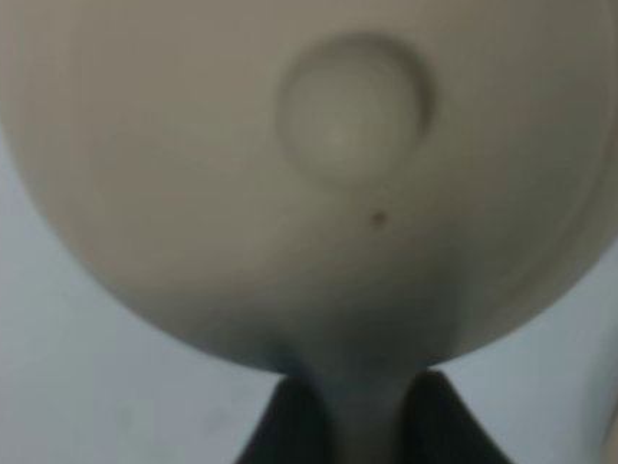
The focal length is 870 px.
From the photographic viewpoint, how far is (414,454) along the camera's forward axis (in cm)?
10.0

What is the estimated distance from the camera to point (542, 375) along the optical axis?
0.28 m

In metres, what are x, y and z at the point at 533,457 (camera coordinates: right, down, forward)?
(0.074, 0.074, 0.291)

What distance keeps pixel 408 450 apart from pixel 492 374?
0.18 m

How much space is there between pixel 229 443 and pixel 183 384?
26mm

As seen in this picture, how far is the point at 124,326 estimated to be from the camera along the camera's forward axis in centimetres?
24.4

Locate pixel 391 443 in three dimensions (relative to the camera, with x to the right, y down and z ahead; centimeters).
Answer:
(1.0, 2.6, 11.1)

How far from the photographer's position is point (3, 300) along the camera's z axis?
0.771ft

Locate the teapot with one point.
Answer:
(338, 107)

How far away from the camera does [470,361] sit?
271 mm

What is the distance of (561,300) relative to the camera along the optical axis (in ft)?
0.88

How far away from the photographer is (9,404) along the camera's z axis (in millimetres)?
247

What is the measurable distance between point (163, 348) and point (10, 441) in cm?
5.0

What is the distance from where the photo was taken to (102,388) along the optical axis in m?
0.25
